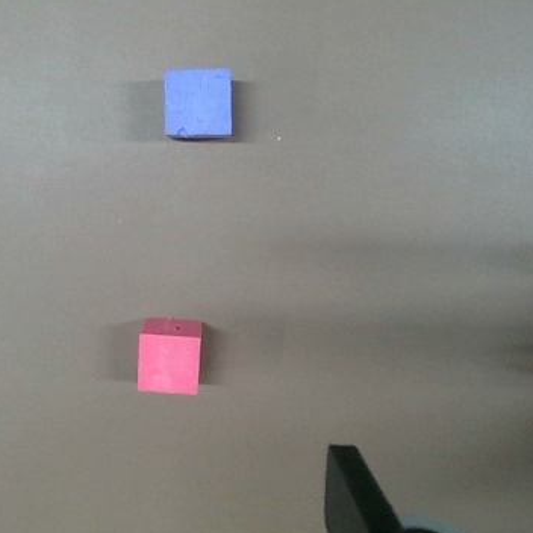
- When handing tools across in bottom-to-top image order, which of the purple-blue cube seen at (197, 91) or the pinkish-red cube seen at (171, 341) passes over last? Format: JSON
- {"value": "the purple-blue cube"}
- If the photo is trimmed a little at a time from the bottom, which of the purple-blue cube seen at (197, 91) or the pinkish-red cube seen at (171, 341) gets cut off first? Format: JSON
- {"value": "the pinkish-red cube"}
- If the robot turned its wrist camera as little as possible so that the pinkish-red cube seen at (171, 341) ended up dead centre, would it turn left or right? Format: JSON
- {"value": "left"}
